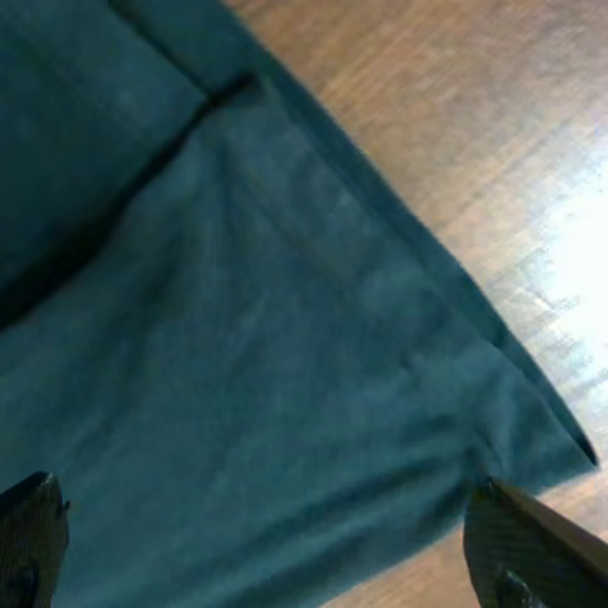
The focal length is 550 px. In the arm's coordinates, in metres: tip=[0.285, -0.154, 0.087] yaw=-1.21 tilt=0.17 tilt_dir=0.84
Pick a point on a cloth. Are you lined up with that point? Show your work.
Cloth: pixel (92, 277)
Going straight down, the gripper lands at: (289, 324)
Offset right in the image: about -0.069 m
Offset up in the image: about 0.014 m
Image right, in the arm's axes = (cos(yaw), sin(yaw)) = (cos(-1.21), sin(-1.21)) = (0.353, -0.936)
Image up, in the arm's axes = (-sin(yaw), cos(yaw)) = (0.936, 0.353)
Move = offset right * image right + offset up * image up = -0.069 * (0.353, -0.936) + 0.014 * (0.936, 0.353) = (-0.011, 0.070) m
New position = tip + move = (0.285, -0.154) + (-0.011, 0.070) = (0.274, -0.084) m
Length of the move = sqrt((-0.011)^2 + 0.070^2) = 0.071 m
Lined up (within 0.02 m)? 0.071 >= 0.02, so no
